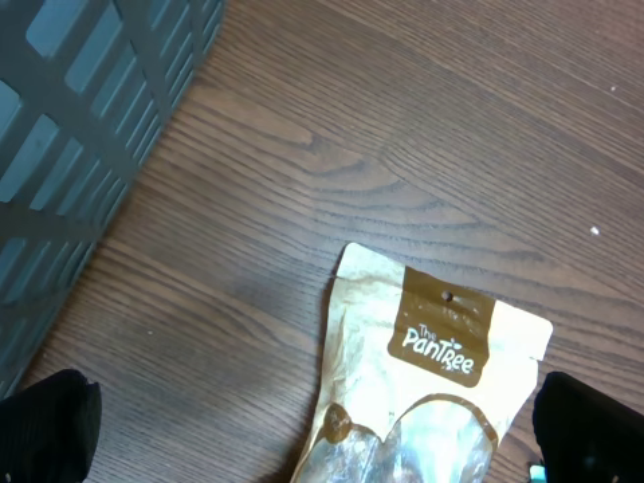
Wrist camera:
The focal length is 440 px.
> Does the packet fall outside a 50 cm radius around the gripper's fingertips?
no
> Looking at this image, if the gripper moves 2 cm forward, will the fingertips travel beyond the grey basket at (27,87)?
no
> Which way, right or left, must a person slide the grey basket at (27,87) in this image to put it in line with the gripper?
right
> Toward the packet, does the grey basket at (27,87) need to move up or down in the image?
down
